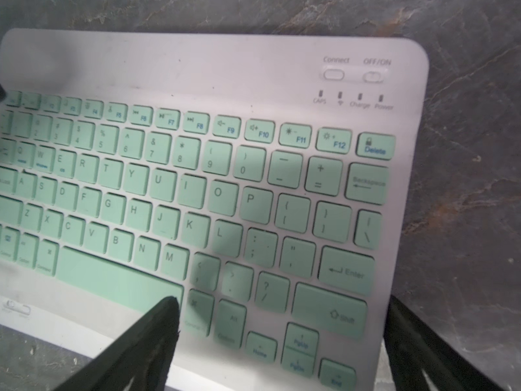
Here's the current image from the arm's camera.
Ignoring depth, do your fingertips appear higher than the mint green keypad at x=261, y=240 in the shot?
No.
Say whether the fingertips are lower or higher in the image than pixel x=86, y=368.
Higher.
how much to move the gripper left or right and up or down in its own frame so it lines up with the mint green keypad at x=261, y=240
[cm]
0.9cm to the left, then 2.4cm up.
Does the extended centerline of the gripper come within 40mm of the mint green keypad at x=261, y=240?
Yes.
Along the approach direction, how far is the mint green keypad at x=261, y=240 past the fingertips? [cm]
1.6cm.
